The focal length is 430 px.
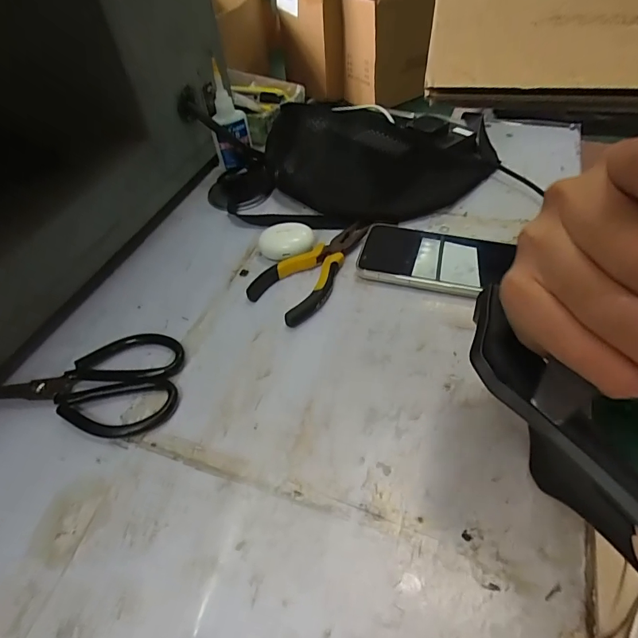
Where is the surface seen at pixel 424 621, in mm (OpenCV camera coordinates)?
(61, 174, 246)

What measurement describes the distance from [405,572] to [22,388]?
335 millimetres

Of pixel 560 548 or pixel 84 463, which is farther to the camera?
pixel 84 463

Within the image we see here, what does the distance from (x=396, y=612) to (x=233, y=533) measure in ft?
0.36

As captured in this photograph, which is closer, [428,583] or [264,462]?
[428,583]

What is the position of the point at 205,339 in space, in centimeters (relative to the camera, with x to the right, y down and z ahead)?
(-10.6, 2.0, 39.7)

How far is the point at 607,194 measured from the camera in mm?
170

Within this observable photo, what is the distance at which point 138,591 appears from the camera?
264mm

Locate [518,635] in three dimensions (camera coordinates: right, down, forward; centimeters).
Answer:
(11.0, 17.4, 23.4)

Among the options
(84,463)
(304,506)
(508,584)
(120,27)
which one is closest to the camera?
(508,584)

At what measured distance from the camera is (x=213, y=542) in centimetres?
28.0

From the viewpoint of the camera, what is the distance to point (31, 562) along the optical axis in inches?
11.01

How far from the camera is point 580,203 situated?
0.18 m

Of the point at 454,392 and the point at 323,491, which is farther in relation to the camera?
the point at 454,392

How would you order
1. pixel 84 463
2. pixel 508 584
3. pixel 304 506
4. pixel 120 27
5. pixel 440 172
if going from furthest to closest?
pixel 440 172 > pixel 120 27 > pixel 84 463 > pixel 304 506 > pixel 508 584

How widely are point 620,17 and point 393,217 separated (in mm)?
718

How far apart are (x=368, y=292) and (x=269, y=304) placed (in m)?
0.10

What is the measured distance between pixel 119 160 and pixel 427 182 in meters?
0.35

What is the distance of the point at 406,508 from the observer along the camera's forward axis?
284 millimetres

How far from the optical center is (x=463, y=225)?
47.6 centimetres

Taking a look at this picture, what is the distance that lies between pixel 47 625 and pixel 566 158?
67.5 cm

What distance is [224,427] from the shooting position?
33.4cm

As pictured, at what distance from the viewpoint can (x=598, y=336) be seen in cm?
16.4
